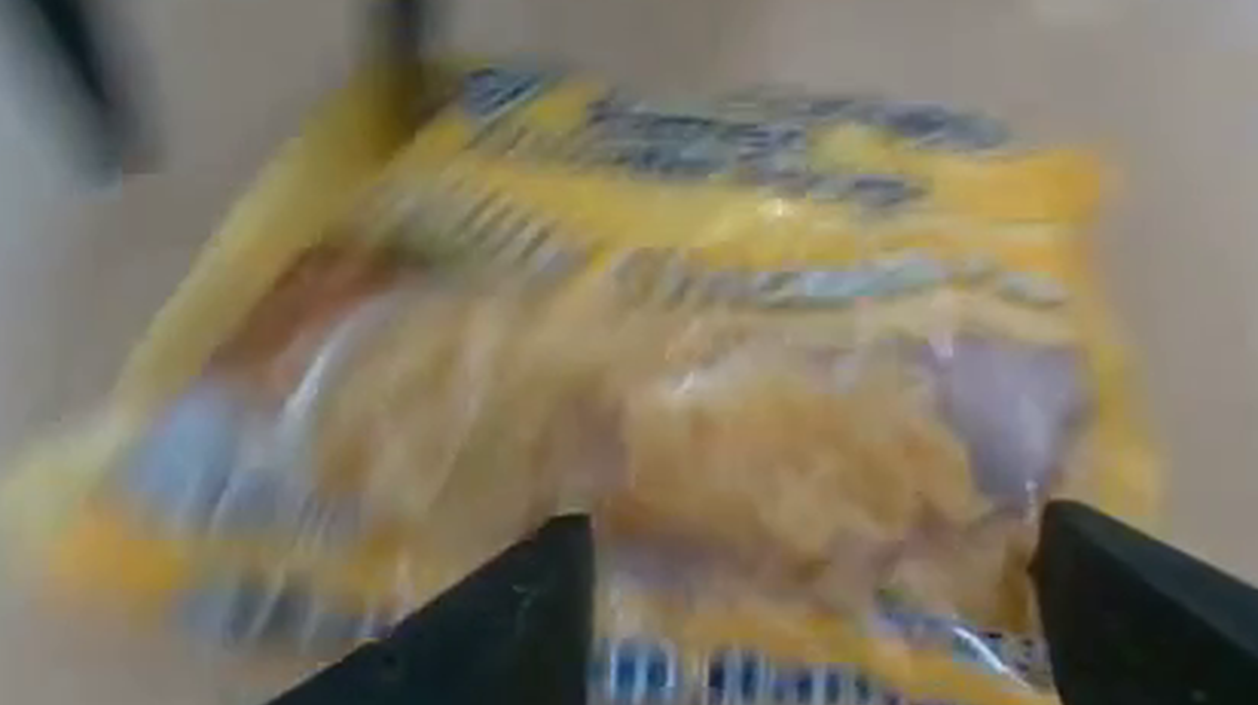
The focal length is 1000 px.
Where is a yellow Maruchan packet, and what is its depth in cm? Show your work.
Position in the image: (712, 318)
Opposite edges: (159, 316), (1156, 467)
Size in pixels = √((1156 - 159)² + (467 - 316)²) = 1008 px
Real size ≈ 14.9 cm
Depth = focal length · real size / size in pixels = 1000 · 14.9 / 1008 = 14.8 cm
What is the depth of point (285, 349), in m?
0.133
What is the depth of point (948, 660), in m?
0.125
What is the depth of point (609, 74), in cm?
20.8
